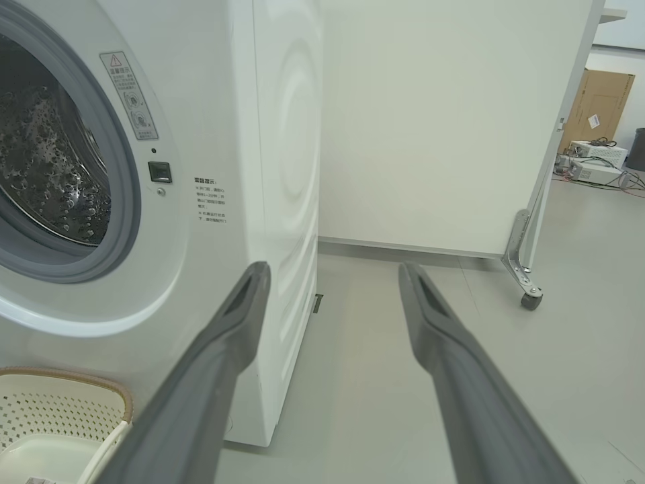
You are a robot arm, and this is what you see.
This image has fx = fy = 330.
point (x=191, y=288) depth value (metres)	0.358
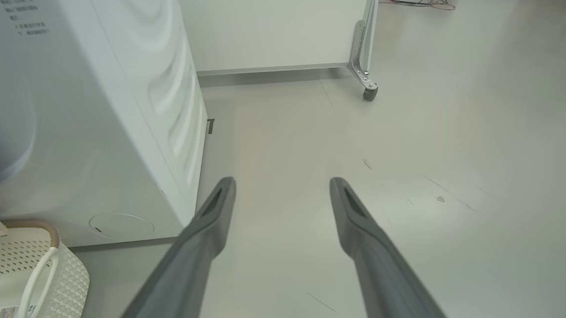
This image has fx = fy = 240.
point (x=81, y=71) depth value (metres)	0.228
